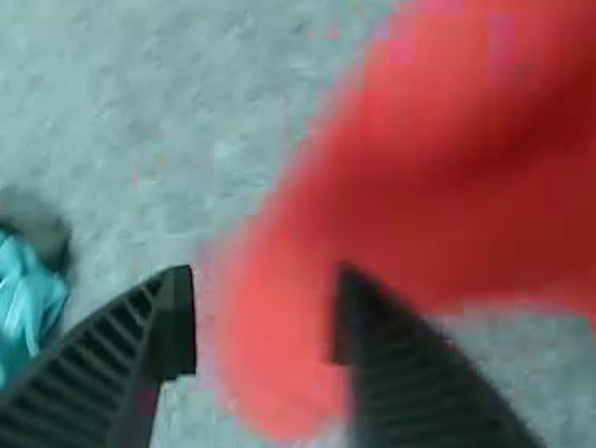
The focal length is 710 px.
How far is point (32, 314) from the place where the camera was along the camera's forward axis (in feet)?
1.08

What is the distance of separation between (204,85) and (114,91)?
0.05 meters

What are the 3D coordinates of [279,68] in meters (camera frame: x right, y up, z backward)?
(-0.008, 0.071, -0.320)

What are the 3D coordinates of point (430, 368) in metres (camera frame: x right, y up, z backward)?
(0.018, -0.020, -0.105)

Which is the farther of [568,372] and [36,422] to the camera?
[568,372]

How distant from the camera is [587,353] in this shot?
280mm

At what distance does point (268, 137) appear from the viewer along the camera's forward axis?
12.57 inches

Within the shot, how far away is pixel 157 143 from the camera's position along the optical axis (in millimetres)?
338

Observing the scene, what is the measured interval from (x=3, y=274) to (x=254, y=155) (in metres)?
0.13

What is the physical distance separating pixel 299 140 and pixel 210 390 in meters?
0.12

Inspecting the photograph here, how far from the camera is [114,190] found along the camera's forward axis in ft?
1.12

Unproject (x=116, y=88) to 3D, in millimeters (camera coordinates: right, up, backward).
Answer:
(-92, 68, -349)

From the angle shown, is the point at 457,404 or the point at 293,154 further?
the point at 293,154

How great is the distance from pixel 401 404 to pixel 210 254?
233 millimetres

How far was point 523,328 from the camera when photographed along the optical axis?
0.28 m

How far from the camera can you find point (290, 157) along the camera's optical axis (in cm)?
31.7

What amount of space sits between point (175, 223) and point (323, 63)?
0.327ft

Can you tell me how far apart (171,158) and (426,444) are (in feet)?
0.85

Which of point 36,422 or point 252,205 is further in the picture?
point 252,205

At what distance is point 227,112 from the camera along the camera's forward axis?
0.33 m

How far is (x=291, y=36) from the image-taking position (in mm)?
320
